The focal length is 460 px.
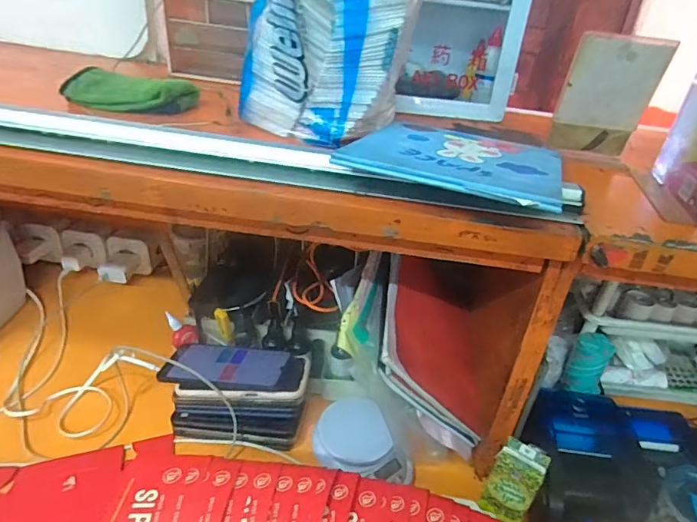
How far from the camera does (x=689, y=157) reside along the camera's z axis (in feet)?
1.507

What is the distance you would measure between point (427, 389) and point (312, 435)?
0.618 ft

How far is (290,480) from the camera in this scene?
47.0 centimetres

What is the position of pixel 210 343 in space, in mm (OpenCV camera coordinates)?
(-205, 124, 717)

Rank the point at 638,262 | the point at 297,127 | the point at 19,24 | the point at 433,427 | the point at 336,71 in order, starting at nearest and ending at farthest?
1. the point at 638,262
2. the point at 336,71
3. the point at 297,127
4. the point at 433,427
5. the point at 19,24

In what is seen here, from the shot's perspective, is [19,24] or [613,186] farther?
[19,24]

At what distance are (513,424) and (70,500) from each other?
53.7cm

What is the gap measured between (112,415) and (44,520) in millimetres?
151

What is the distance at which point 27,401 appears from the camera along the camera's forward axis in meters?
0.704

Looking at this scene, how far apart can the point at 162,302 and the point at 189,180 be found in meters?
0.509

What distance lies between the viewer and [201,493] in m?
0.457

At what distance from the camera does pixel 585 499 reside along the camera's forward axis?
0.565 metres

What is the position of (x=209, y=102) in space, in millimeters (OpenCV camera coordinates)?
(-180, -208, 629)

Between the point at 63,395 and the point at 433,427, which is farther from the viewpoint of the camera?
the point at 63,395

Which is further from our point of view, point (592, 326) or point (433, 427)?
point (592, 326)

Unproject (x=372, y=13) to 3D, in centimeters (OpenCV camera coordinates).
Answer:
(2.2, -22.6, 42.3)

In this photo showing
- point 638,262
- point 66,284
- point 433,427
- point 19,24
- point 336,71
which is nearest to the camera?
point 638,262

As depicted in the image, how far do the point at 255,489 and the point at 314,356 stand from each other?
0.267 metres

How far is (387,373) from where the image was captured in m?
0.543

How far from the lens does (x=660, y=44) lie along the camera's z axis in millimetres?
466

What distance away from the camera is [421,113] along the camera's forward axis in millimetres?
677

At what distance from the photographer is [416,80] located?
0.701m

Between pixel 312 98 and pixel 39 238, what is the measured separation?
2.347ft
